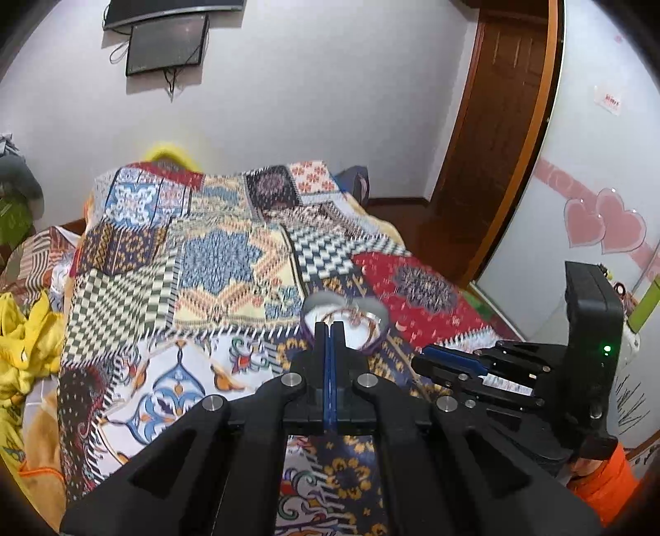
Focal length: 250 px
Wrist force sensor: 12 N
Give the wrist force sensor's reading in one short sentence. The wrist force sensor reads 12 N.
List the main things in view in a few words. Bed, patchwork bedspread, heart-shaped container, door, wall hearts, yellow cloth, black gripper
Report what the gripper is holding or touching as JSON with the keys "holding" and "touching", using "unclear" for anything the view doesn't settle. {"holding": "unclear", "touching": "unclear"}
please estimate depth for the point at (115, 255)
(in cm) 36.1 centimetres
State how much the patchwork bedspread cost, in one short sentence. I can't tell the bedspread's price from a photo.
